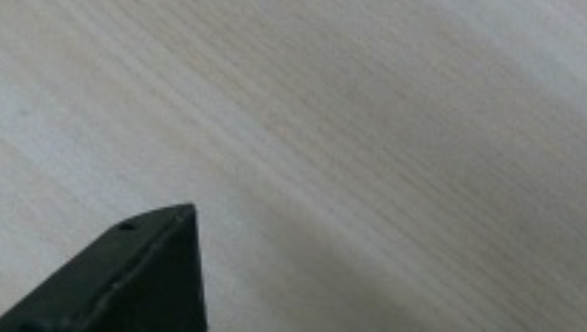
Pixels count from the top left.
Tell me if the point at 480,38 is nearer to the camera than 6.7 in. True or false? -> true
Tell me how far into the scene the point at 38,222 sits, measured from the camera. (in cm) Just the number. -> 13.9
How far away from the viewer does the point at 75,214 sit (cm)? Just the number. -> 13.8
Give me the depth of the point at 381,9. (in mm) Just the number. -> 136
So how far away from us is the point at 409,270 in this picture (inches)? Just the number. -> 5.0
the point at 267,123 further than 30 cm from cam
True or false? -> false
